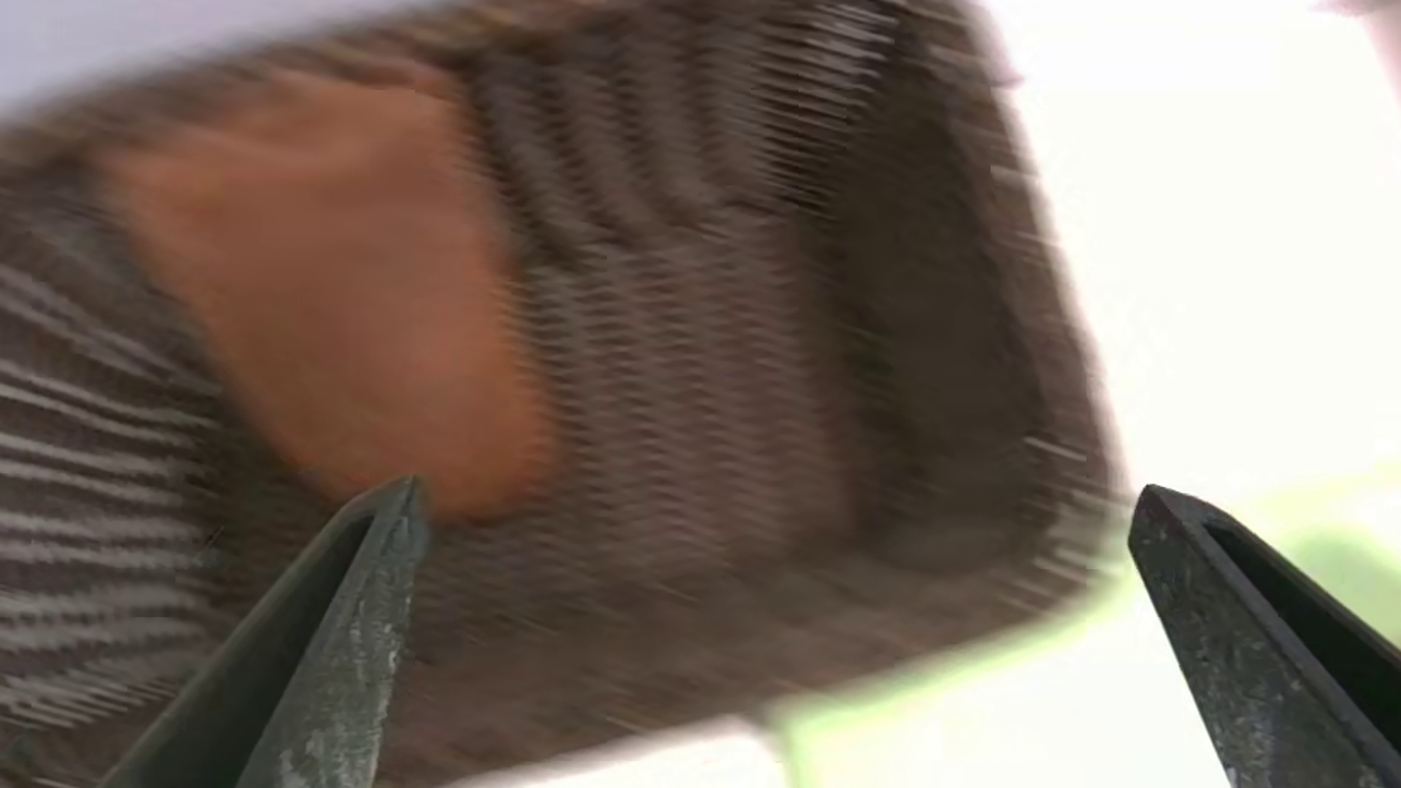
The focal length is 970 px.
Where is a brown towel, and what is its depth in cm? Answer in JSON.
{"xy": [306, 208], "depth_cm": 22.6}
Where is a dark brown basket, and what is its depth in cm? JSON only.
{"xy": [826, 508], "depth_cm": 32.4}
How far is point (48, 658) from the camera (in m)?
0.262
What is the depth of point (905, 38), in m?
0.255
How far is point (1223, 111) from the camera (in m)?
0.356
